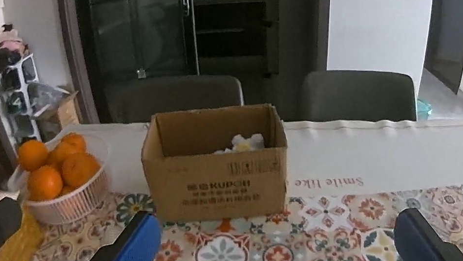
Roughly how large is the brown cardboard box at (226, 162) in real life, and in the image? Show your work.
Real span ≈ 22.4 cm
Endpoints: (144, 169), (286, 158)
Span in the image = √((286 - 144)² + (169 - 158)²) = 142 px
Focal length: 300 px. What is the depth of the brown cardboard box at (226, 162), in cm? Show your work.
Distance = focal length · real span / span in the image = 300 · 22.4 / 142 = 47.3 cm
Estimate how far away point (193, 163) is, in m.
0.44
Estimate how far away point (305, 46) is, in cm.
178.2
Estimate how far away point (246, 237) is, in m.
0.49
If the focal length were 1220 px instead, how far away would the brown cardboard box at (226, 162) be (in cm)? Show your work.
Distance = focal length · real span / span in the image = 1220 · 22.4 / 142 = 192.5 cm
